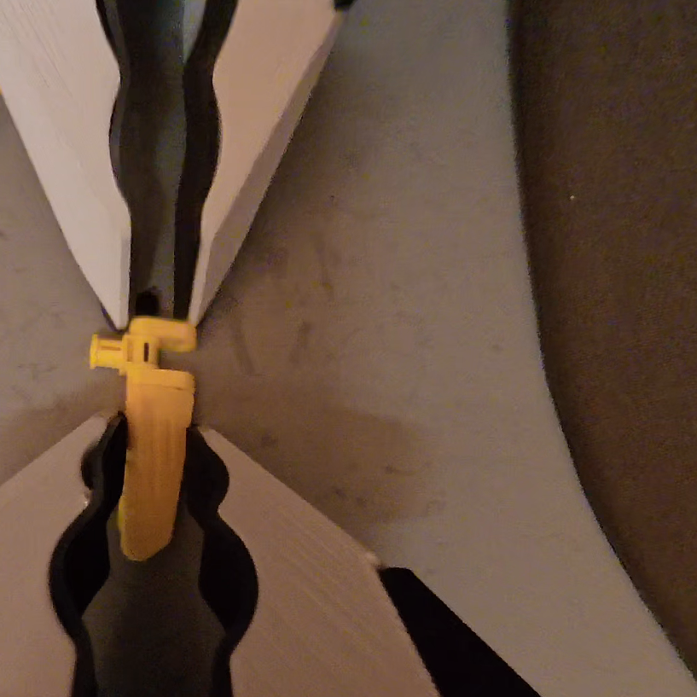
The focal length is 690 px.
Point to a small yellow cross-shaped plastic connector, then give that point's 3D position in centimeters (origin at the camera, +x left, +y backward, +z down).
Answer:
(138, 347), at (4.8, -14.8, 0.0)

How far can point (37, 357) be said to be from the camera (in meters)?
0.144

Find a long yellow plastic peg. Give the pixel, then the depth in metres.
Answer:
(151,465), 0.138 metres

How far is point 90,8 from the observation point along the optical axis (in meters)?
0.121

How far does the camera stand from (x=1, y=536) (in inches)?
3.37

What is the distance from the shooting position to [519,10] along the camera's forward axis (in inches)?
9.68

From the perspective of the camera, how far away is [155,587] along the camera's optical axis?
0.134m

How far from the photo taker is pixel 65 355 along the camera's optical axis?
0.147 meters

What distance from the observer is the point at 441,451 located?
17.6 centimetres

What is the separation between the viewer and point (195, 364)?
0.159 meters
